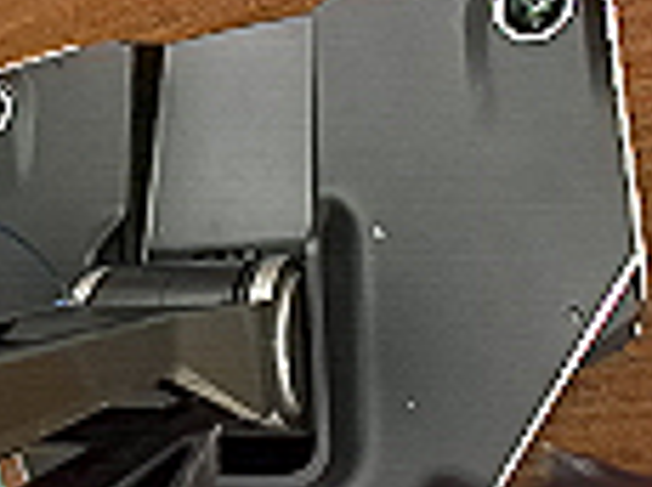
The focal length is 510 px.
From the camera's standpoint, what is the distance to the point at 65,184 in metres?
0.52

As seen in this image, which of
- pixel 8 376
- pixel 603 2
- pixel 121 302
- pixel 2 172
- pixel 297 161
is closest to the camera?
pixel 8 376

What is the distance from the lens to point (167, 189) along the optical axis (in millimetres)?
515

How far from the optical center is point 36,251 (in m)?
0.52

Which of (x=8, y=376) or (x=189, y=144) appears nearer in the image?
(x=8, y=376)

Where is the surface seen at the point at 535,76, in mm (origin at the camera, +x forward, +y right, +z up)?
(397, 159, 128)

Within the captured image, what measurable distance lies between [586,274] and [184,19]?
0.58 m

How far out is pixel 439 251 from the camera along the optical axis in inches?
15.79

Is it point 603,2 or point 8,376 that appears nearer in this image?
point 8,376

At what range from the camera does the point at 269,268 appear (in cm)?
36.9

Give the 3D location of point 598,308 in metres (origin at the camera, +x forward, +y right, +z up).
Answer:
(0.374, 0.192, -0.046)

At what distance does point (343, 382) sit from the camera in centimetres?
39.9

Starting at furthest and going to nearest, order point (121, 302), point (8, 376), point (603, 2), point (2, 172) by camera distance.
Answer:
point (2, 172), point (603, 2), point (121, 302), point (8, 376)

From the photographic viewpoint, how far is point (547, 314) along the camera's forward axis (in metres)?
0.38

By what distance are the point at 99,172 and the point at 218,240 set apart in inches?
5.79

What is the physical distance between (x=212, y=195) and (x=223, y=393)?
9.69 inches

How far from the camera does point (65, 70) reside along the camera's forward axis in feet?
1.74

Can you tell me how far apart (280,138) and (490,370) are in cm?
26.9

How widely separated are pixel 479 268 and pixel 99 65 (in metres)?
0.42

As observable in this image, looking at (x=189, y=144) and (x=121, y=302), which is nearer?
(x=121, y=302)

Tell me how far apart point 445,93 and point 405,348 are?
0.20 metres

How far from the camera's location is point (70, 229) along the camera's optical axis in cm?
51.2

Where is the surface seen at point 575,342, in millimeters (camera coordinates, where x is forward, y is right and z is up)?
(376, 177, -71)
